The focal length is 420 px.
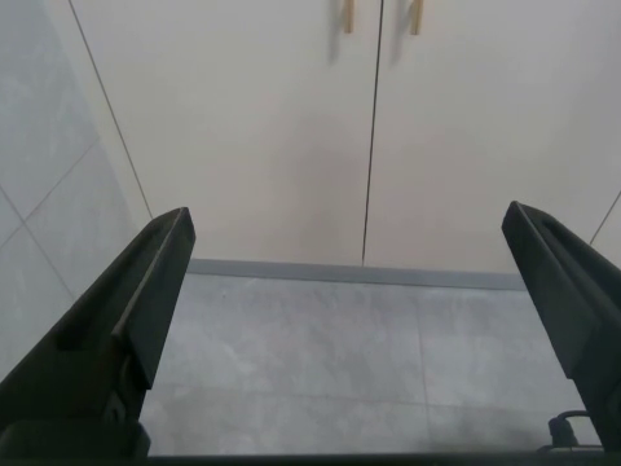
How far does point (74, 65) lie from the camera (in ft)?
2.020

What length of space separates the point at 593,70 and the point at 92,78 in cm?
70.7

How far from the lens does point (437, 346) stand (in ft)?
2.863

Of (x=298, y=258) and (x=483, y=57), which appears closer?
(x=483, y=57)

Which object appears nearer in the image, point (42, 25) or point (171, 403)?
point (42, 25)

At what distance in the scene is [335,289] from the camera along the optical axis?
3.262 ft

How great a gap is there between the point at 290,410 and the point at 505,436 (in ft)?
1.303

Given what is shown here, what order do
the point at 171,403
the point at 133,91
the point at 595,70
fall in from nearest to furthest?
the point at 595,70
the point at 133,91
the point at 171,403

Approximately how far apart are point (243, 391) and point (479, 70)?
0.699 meters

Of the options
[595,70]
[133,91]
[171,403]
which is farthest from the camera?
[171,403]

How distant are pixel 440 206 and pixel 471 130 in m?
0.155

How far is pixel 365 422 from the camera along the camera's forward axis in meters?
0.773

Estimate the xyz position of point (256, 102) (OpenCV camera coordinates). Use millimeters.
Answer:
(-80, -195, 628)

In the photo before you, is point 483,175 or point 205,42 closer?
point 205,42

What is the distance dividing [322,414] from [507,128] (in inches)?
23.38

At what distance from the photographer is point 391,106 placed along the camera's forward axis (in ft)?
2.000

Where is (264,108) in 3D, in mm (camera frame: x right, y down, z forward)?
(-69, -189, 634)

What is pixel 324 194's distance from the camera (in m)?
0.741

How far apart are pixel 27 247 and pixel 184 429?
437 mm

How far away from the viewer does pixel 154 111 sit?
0.659 meters

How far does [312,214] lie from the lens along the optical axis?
78.0cm

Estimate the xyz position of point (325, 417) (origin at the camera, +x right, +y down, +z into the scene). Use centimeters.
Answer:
(2.8, 34.8, 78.3)

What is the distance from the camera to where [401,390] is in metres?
0.811
